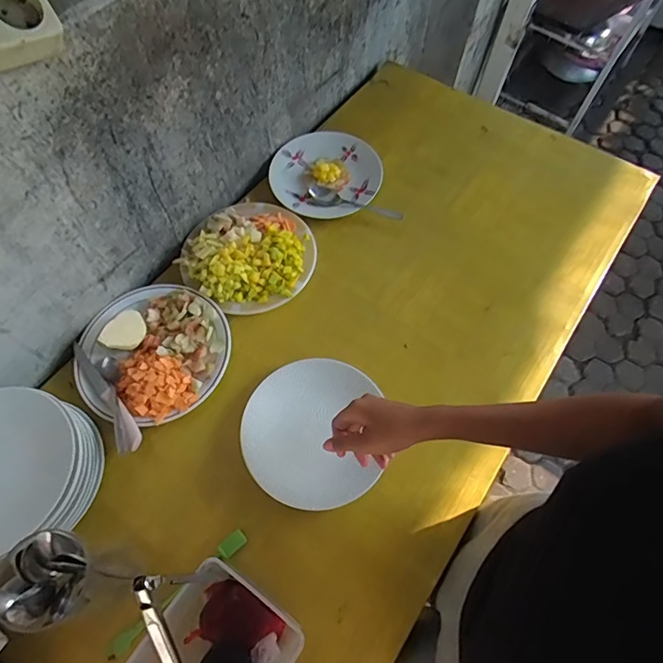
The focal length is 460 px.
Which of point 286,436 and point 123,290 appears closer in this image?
point 286,436

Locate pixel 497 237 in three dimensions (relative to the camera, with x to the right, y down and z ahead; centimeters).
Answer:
(28.7, -16.3, 79.6)

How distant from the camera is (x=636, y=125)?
2.166 m

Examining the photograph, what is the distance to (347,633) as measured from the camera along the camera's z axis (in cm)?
54.3

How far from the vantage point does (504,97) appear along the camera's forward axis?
1982 millimetres

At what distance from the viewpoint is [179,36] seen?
0.580 m

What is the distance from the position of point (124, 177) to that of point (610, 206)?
81.0 cm

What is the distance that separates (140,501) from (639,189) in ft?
3.244

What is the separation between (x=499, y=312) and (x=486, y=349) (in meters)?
0.069

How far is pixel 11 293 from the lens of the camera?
0.567m

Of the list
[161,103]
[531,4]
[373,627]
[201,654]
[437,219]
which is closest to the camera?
[201,654]

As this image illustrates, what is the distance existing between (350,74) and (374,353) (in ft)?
2.157

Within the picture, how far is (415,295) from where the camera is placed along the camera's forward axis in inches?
29.45

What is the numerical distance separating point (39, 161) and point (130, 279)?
0.252 meters

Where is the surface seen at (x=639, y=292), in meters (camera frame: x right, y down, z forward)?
(1.136, -0.143, 1.696)

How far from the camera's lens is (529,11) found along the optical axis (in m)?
1.252

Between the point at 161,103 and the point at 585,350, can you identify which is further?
the point at 585,350

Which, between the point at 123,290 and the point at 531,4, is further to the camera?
the point at 531,4

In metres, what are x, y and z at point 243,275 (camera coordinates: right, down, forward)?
(-0.139, -0.089, 0.729)

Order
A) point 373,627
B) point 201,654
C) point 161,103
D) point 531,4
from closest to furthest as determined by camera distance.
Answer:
point 201,654 < point 373,627 < point 161,103 < point 531,4

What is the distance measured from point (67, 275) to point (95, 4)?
326 mm

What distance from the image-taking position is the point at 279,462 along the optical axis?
1.977 ft

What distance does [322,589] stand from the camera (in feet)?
1.844
